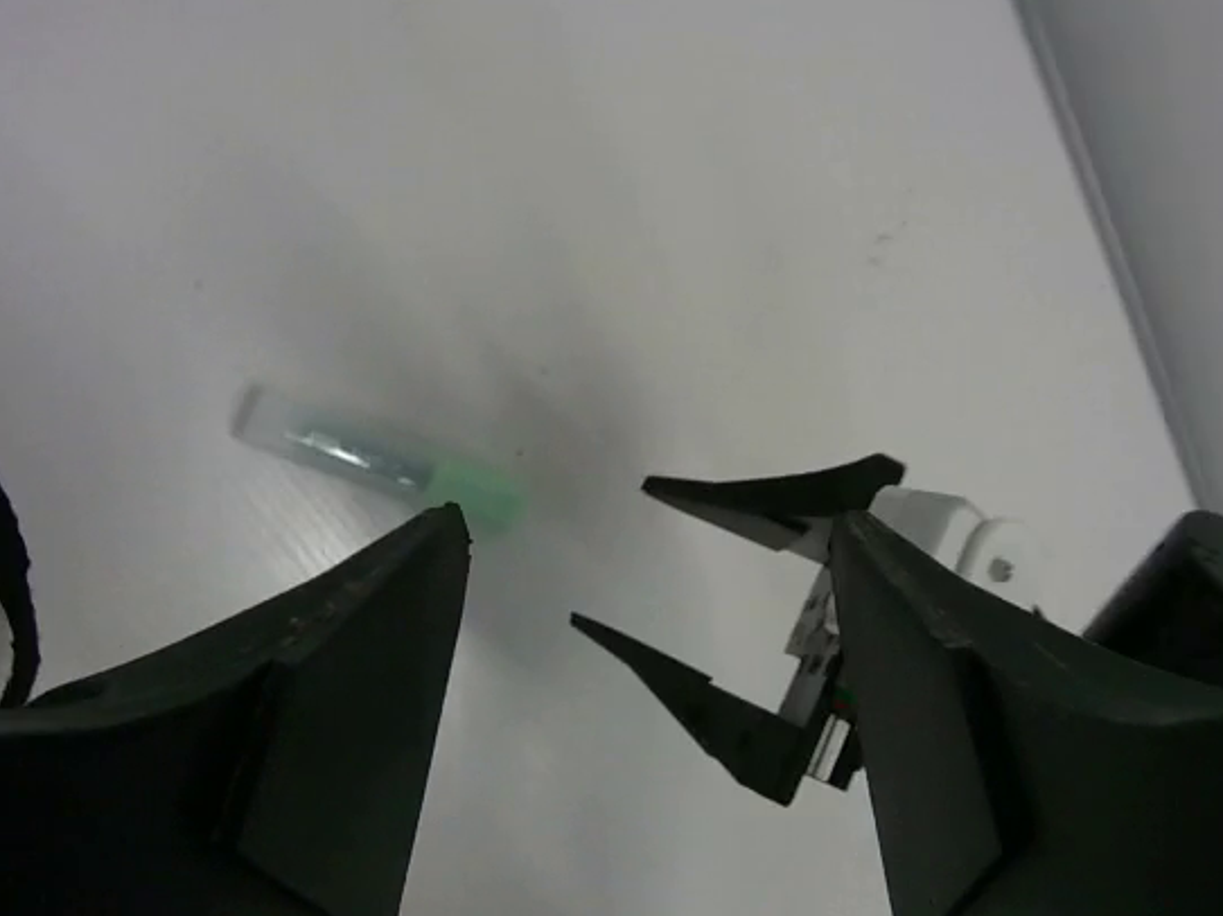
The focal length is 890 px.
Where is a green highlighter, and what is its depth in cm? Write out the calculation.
Location: (353, 447)
Edge pixels: (242, 402), (518, 516)
Apparent size = √((518 - 242)² + (516 - 402)²) = 299 px
Physical size ≈ 12.1 cm
Depth = focal length × physical size / apparent size = 890 × 12.1 / 299 = 36.0 cm
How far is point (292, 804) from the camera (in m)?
0.085
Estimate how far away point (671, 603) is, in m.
0.443
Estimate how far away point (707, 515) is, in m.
0.340
